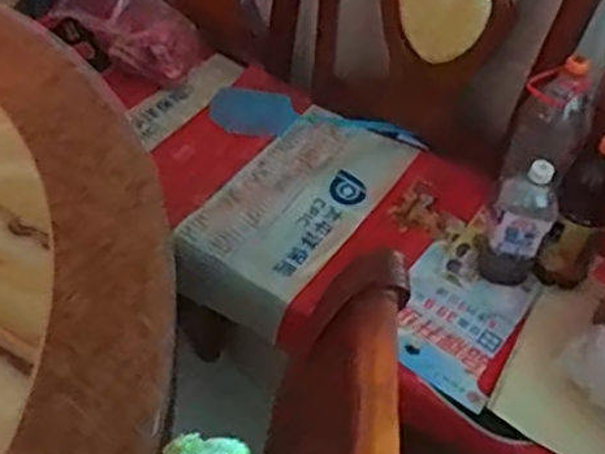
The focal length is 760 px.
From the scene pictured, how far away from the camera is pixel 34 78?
3.257 feet

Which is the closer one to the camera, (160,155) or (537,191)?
(537,191)

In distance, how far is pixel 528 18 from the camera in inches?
47.24

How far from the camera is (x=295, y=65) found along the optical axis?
1498 mm

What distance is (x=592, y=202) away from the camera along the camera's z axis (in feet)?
3.70

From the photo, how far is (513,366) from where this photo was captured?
1.12 metres

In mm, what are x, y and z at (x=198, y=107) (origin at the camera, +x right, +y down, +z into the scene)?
(-205, -236, 1485)

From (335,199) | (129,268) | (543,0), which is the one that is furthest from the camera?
(335,199)

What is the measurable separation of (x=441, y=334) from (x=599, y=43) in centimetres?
48.0

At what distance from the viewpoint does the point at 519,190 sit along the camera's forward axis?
1136 mm

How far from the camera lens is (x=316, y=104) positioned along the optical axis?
1511 mm

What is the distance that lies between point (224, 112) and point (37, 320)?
763 mm

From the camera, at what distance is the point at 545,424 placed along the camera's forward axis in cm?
106.3

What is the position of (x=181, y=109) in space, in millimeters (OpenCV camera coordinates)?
(-237, -230, 1475)

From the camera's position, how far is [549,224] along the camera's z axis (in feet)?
3.66

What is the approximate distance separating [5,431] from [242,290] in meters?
0.57

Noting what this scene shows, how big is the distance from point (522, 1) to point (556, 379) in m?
0.57

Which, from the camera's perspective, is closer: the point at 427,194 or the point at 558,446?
the point at 558,446

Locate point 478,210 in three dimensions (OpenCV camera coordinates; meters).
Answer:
(0.302, -0.029, 1.330)

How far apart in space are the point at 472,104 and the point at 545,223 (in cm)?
30.3

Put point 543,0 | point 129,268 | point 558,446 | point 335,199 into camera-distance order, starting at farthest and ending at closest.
1. point 335,199
2. point 543,0
3. point 558,446
4. point 129,268

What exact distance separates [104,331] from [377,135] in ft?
2.60

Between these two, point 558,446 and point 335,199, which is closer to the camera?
point 558,446
